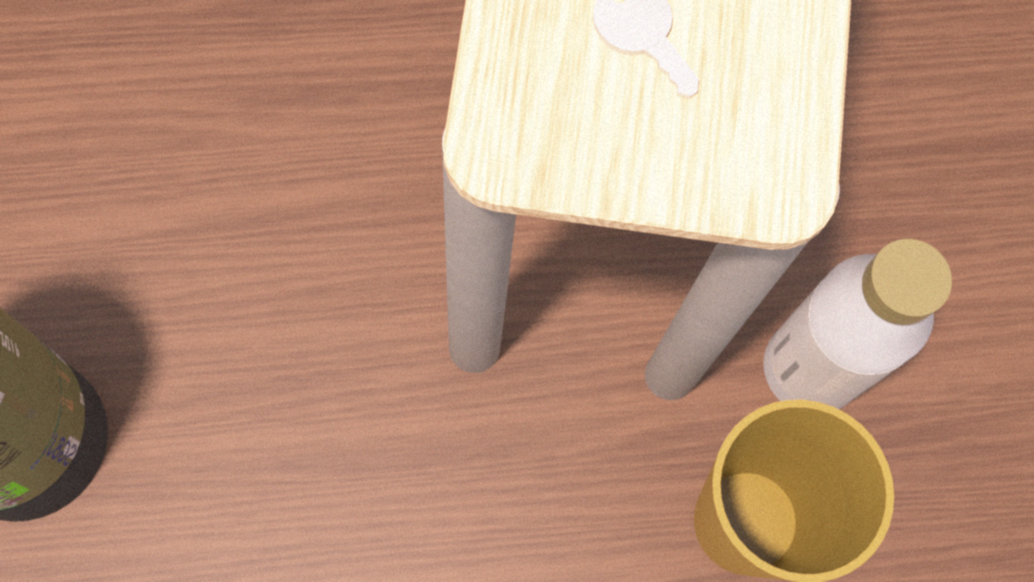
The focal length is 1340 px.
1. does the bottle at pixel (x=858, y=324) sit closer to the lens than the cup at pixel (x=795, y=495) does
Yes
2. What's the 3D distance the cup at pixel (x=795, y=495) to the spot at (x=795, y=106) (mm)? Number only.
257
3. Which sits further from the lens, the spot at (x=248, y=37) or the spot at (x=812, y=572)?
spot at (x=248, y=37)
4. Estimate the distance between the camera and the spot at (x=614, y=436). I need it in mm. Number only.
622
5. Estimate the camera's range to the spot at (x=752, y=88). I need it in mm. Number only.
399
